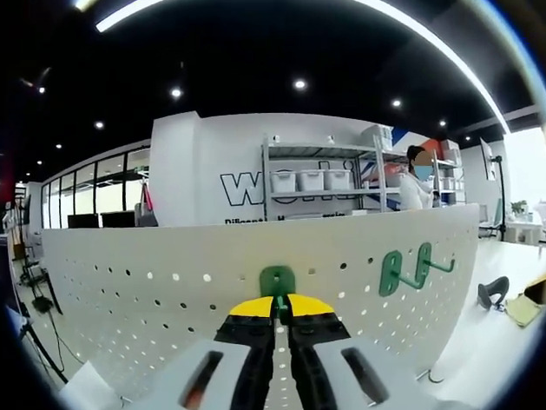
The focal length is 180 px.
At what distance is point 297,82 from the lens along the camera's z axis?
74.20 inches

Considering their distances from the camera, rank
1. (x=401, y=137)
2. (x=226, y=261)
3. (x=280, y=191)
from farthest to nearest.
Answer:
(x=401, y=137)
(x=280, y=191)
(x=226, y=261)

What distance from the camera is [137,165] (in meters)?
2.793

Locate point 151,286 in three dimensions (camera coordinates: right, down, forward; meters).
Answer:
(-0.100, 0.065, 0.115)

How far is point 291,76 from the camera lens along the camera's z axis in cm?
221.2

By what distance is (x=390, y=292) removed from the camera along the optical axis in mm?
133

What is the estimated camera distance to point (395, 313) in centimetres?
13.5

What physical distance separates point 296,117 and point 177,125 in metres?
1.790

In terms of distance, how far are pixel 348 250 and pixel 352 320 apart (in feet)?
0.229

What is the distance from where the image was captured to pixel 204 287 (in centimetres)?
11.9

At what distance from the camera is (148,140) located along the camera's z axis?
2795mm

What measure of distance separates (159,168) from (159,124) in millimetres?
690

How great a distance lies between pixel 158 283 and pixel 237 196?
95.83 inches

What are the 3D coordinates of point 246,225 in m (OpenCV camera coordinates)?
(-0.018, 0.014, 0.122)

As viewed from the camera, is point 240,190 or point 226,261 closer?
point 226,261

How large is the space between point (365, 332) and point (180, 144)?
103.80 inches

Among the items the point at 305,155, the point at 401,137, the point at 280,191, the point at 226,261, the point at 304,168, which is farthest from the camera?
the point at 401,137

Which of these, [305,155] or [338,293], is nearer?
[338,293]

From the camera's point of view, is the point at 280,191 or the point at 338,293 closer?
the point at 338,293

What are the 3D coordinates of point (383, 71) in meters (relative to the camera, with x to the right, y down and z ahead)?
(1.590, -1.973, 1.783)

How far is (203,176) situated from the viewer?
2.462 meters

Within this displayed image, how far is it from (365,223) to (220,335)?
12.5 centimetres

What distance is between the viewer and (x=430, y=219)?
0.138 m
